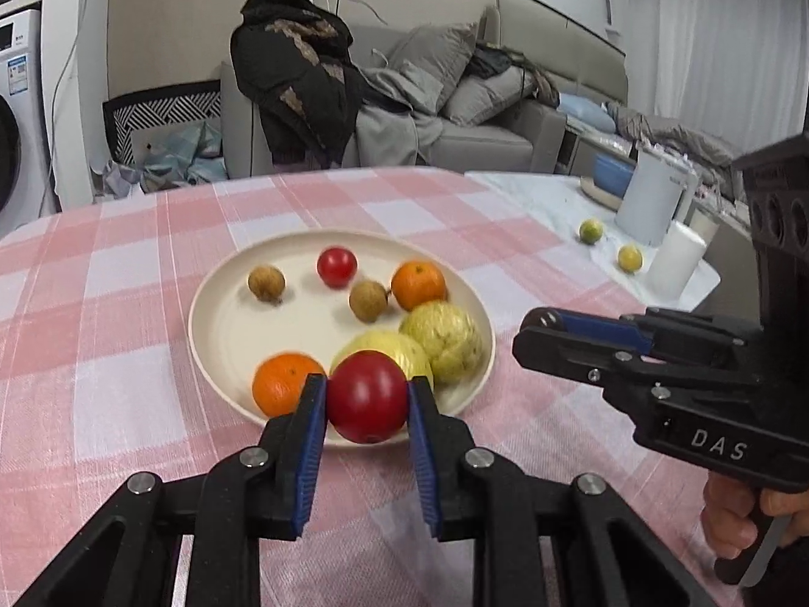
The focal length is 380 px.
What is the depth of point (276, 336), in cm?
24.1
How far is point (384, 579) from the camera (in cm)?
13.1
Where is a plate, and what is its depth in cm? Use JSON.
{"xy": [232, 328], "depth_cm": 23.8}
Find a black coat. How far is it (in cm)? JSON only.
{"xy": [290, 48], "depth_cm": 80.4}
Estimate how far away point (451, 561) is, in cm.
14.0
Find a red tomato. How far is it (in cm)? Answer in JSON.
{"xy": [368, 403], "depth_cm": 11.1}
